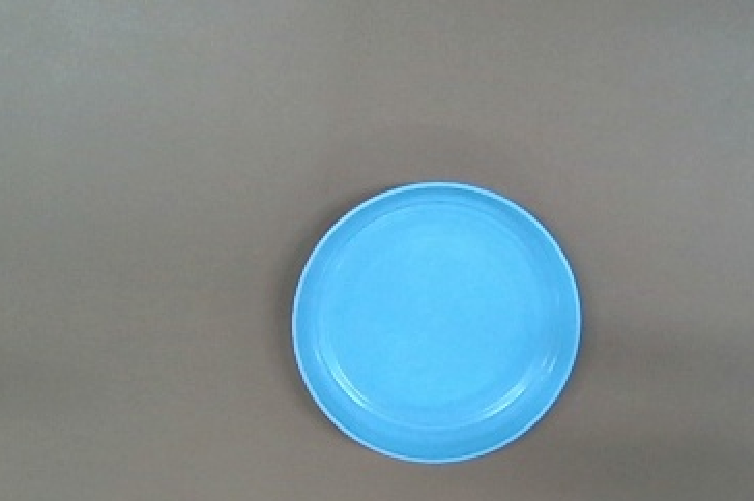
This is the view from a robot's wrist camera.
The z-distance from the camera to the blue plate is 0.56 m.
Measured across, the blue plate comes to 0.20 m.
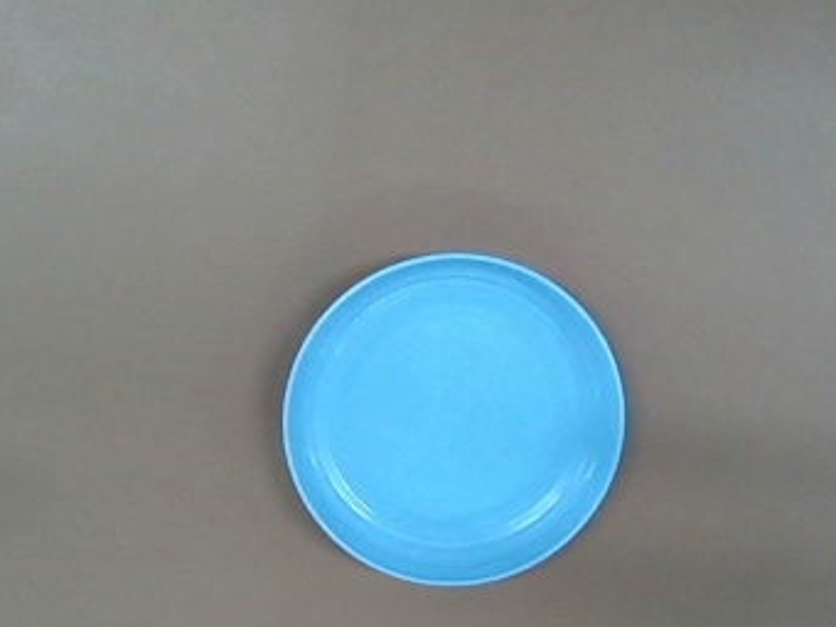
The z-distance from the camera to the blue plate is 0.56 m.
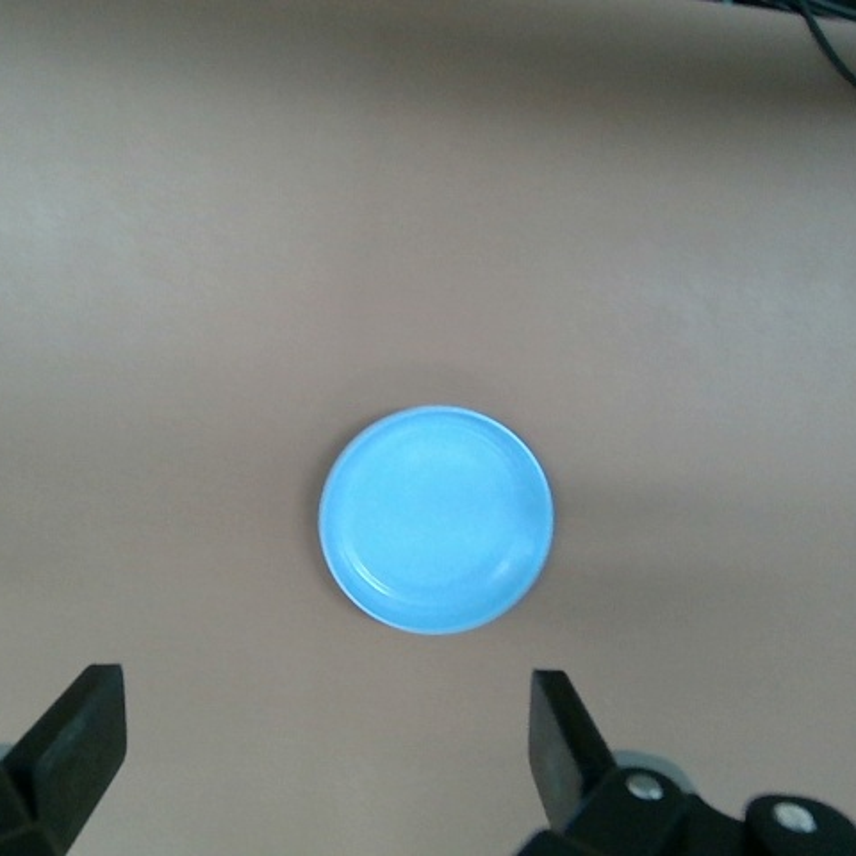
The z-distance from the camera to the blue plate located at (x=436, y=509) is 0.60 m.
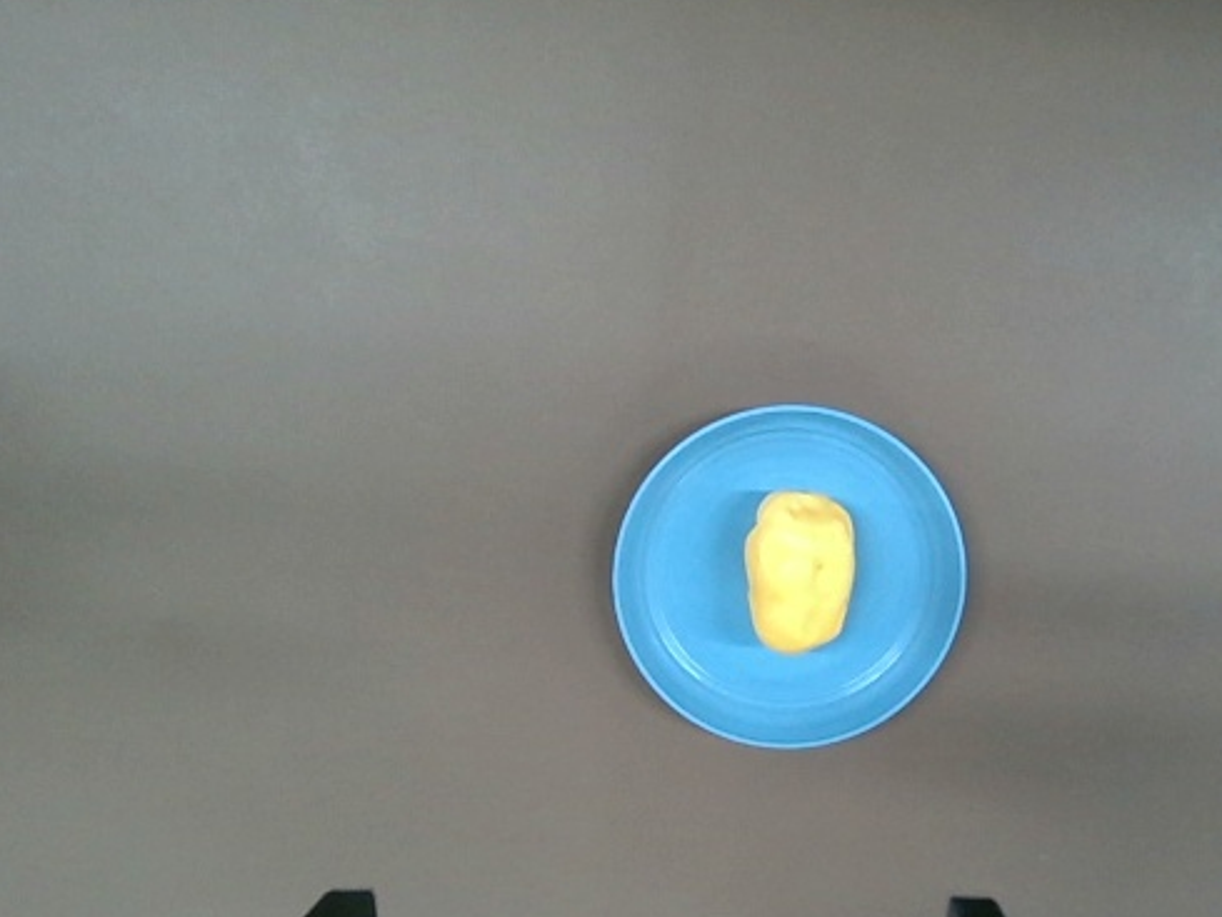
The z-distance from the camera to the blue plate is 0.56 m.
